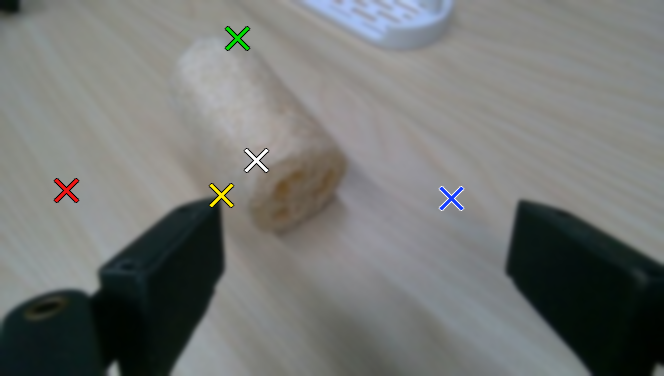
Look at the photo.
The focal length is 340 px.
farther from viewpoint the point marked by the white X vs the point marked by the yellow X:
point marked by the yellow X
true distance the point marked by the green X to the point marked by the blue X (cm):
17.6
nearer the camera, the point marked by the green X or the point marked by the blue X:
point marked by the blue X
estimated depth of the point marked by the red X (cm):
17.1
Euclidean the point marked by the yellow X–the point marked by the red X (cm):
8.0
